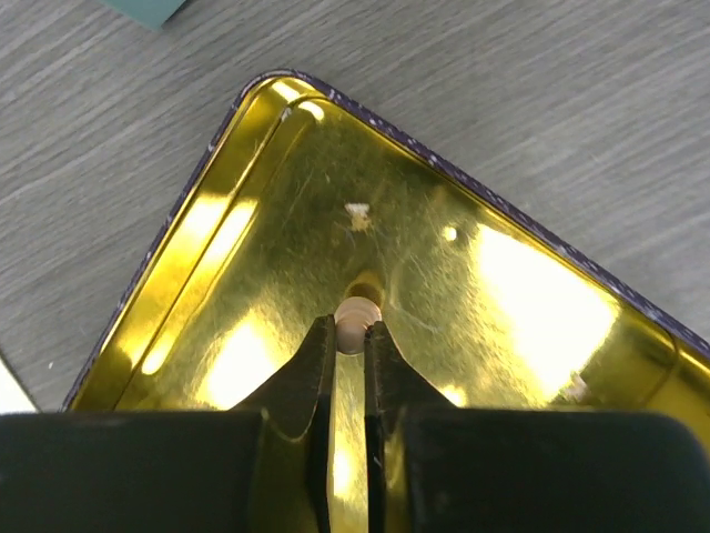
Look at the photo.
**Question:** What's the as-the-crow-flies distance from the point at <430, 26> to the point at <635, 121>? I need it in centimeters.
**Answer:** 7.7 cm.

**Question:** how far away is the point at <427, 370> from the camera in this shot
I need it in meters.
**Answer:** 0.183 m.

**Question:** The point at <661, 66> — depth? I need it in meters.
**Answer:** 0.159 m.

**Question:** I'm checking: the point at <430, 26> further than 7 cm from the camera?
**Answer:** Yes.

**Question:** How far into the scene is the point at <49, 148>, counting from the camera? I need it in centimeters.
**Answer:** 18.5 cm.

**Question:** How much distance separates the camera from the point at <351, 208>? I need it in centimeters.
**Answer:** 17.3 cm.

